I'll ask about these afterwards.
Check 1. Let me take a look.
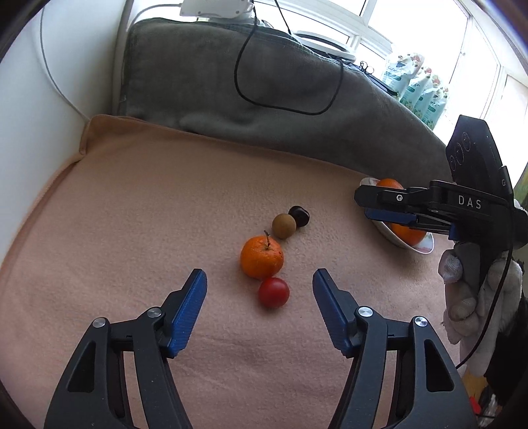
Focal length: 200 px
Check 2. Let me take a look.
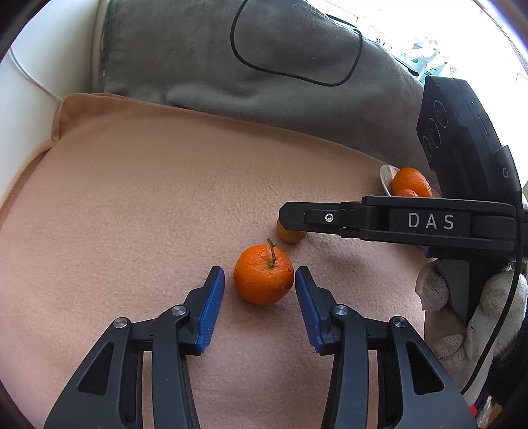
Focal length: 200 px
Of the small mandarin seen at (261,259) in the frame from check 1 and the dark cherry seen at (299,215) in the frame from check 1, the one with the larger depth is the dark cherry.
